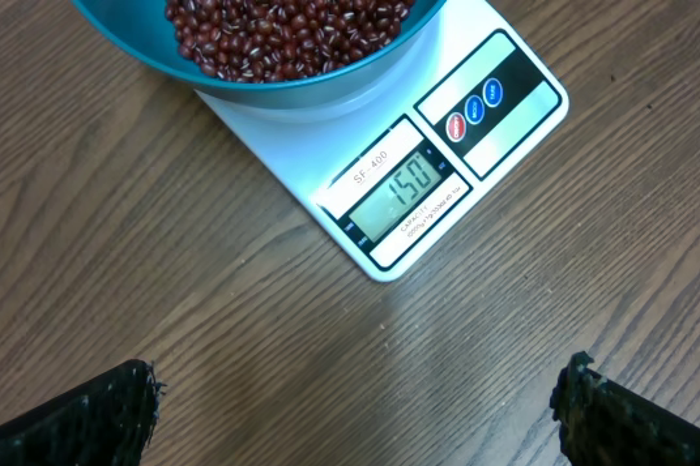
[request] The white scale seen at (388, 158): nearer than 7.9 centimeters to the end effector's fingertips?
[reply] no
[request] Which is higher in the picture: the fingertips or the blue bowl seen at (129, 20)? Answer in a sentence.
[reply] The blue bowl seen at (129, 20) is higher in the picture.
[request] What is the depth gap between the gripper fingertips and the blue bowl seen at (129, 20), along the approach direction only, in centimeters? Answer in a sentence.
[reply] Along where the gripper points, the separation between its tips and the blue bowl seen at (129, 20) is 13.1 centimeters.
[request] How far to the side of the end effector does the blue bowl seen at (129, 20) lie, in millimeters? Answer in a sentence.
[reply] Lining my fingers up with the blue bowl seen at (129, 20) takes a sideways move of 99 millimeters left.
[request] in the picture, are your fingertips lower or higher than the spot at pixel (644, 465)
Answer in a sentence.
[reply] The fingertips are higher in the picture.
